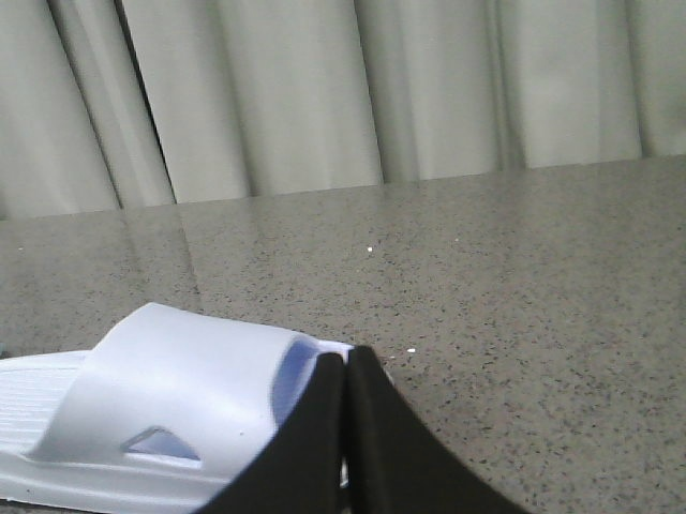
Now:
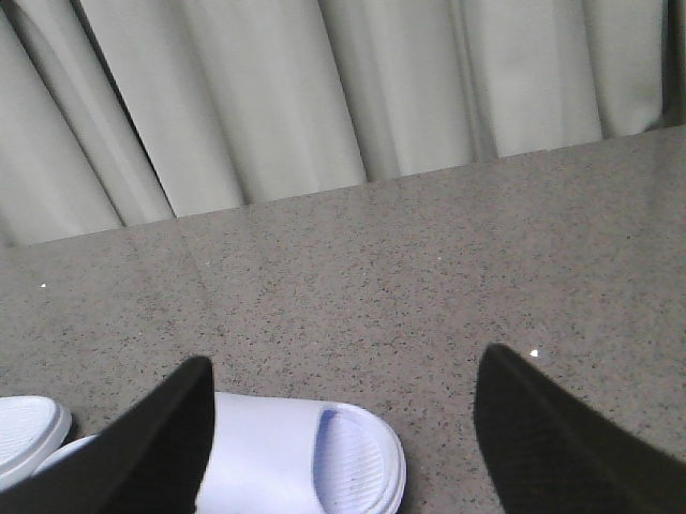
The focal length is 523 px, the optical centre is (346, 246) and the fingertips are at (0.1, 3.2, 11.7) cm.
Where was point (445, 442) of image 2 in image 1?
[450, 399]
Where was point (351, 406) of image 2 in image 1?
[333, 343]
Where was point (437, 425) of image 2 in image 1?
[442, 382]
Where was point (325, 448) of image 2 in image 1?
[293, 374]
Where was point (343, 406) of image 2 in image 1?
[324, 342]
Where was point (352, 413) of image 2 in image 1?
[333, 347]
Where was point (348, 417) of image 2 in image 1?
[329, 350]
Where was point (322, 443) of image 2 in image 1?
[289, 369]
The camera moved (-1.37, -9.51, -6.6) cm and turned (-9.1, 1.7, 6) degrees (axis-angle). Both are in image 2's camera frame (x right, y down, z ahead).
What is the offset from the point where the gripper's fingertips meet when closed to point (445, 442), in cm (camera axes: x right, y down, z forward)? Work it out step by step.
In image 1: (450, 399)
Lens distortion: small
Without the rotation = (450, 399) rotated by (9.1, -1.7, -6) degrees = (442, 301)
Shift in y = 301 - 442 = -141 px
Pixels from centre = 301 - 246 = 55 px
Depth = (focal length * move down - pixels from centre * move ahead) / shift = (523 * (-9.51) - 55 * (-6.6)) / (-141) = (-4973.73 - (-363)) / (-141) = -4610.73 / (-141) = 32.7 cm
Right of the camera = (x - centre x) * depth / focal length = (445 - 346) * 32.7 / 523 = 6.2 cm
Down from the camera = (y - centre y) * depth / focal length = (442 - 246) * 32.7 / 523 = 12.3 cm
From the fingertips = (right, down, depth) - fingertips = (6.2, 12.3, 32.7) - (0.1, 3.2, 11.7) = (6.1, 9.1, 21.0) cm
Between the fingers? no
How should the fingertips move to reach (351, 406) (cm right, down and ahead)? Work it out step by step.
In image 1: (333, 343)
Lens distortion: small
Without the rotation = (333, 343) rotated by (9.1, -1.7, -6) degrees = (324, 261)
Shift in y = 261 - 406 = -145 px
Pixels from centre = 261 - 246 = 15 px
Depth = (focal length * move down - pixels from centre * move ahead) / shift = (523 * (-9.51) - 15 * (-6.6)) / (-145) = (-4973.73 - (-99)) / (-145) = -4874.73 / (-145) = 33.6 cm
Right of the camera = (x - centre x) * depth / focal length = (351 - 346) * 33.6 / 523 = 0.3 cm
Down from the camera = (y - centre y) * depth / focal length = (406 - 246) * 33.6 / 523 = 10.3 cm
From the fingertips = (right, down, depth) - fingertips = (0.3, 10.3, 33.6) - (0.1, 3.2, 11.7) = (0.2, 7.1, 21.9) cm
Between the fingers? no
